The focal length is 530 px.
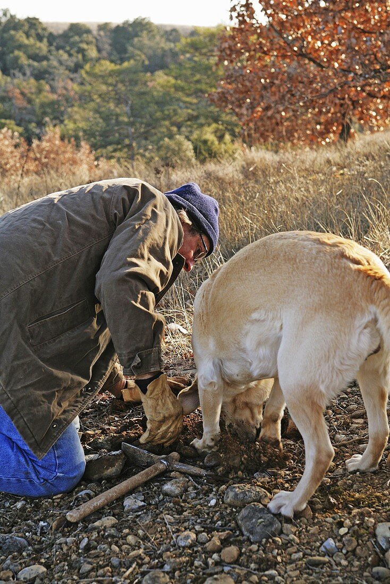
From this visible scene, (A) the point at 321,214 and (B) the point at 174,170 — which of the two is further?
(B) the point at 174,170

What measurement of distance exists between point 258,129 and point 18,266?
8.57m

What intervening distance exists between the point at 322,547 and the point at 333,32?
937cm

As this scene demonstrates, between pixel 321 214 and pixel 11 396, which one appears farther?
pixel 321 214

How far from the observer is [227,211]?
6520mm

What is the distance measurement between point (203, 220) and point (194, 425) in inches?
49.2

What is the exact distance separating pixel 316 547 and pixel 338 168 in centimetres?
696

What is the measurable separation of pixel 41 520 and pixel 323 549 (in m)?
1.32

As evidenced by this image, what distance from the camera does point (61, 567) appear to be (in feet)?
6.96

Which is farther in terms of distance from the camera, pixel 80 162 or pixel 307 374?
pixel 80 162

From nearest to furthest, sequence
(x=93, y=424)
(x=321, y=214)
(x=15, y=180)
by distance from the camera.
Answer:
(x=93, y=424)
(x=321, y=214)
(x=15, y=180)

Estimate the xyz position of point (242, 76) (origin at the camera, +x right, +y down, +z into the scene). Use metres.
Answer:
(0.92, -4.16, 10.12)

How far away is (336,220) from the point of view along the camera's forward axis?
19.6ft

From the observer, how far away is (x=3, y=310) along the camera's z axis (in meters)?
2.54

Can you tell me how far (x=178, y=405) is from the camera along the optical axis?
2910 mm

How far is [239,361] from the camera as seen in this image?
264cm

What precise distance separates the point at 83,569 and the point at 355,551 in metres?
1.07

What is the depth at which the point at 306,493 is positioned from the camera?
2.22 m

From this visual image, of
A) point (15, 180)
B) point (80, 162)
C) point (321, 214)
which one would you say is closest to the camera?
point (321, 214)

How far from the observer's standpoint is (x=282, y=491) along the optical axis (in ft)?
7.70

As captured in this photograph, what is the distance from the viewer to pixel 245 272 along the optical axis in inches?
101

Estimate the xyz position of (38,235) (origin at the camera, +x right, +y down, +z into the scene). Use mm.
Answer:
(-784, -283, 2633)

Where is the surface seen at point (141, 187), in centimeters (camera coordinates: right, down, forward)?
(-29, -56, 282)
